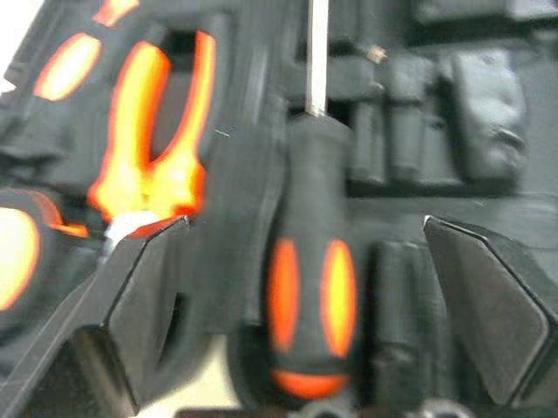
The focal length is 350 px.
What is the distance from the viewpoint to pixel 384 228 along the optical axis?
0.401 ft

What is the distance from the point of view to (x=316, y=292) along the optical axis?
0.321ft

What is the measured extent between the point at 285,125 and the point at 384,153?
0.037 meters

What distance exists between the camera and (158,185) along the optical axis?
12.6 cm

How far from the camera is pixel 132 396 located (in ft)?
0.216

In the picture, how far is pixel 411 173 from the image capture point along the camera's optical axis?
116mm

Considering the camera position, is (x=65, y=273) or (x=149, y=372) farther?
(x=65, y=273)

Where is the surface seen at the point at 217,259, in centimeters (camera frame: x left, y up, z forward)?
(2.0, -1.5, 10.9)

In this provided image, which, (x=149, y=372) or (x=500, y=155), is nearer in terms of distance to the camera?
(x=149, y=372)

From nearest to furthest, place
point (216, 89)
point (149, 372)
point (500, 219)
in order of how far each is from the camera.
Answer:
point (149, 372) → point (500, 219) → point (216, 89)

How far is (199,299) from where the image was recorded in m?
0.105

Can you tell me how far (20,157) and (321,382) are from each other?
154 mm

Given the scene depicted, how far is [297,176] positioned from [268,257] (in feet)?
0.094

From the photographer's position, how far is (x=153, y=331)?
0.241 ft

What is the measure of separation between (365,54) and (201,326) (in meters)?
0.127

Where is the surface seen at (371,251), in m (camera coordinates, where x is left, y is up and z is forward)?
(-0.031, -0.014, 0.116)

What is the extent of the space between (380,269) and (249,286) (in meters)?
0.042

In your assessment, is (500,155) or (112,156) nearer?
(500,155)

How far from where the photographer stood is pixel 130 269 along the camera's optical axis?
66mm

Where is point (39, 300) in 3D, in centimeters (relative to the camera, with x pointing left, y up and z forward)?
(8.4, -3.2, 11.8)

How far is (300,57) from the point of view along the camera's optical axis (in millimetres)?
140

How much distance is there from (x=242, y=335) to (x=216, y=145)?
6.7 cm

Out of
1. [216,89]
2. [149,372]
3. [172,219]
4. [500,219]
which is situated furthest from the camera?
[216,89]
